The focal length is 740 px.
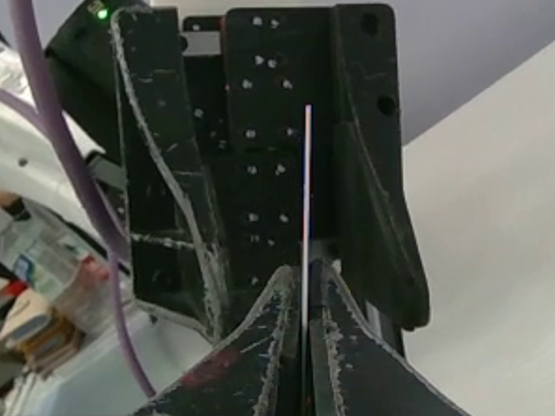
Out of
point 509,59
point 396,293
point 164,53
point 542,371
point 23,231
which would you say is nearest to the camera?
point 396,293

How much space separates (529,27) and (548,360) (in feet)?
1.410

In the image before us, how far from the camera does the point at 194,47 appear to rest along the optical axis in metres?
0.255

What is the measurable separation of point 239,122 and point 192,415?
177 millimetres

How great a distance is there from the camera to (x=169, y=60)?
23.5 centimetres

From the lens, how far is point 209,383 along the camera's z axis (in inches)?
3.52

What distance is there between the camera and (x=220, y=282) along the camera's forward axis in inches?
7.62

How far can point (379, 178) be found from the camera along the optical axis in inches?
8.74

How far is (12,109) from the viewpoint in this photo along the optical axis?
0.447m

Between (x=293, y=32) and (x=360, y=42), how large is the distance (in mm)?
24

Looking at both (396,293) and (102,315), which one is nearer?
(396,293)

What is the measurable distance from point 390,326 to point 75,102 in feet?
0.644

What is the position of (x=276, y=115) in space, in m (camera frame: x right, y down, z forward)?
(0.000, -0.032, 0.251)

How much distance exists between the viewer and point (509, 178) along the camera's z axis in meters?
0.586

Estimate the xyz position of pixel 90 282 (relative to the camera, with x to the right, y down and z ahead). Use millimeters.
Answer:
(-236, 94, 956)

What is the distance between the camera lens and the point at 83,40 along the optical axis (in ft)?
1.051

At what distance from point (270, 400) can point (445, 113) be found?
29.40 inches

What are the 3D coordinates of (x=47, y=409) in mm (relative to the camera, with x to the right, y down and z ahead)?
(-278, 245, 920)

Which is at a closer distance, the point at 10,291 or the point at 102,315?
the point at 102,315

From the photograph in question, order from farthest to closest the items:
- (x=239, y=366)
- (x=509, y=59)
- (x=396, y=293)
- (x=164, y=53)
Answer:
(x=509, y=59) → (x=164, y=53) → (x=396, y=293) → (x=239, y=366)

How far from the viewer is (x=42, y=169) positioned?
0.480 metres

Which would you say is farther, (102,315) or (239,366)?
(102,315)

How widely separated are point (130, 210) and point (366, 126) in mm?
83
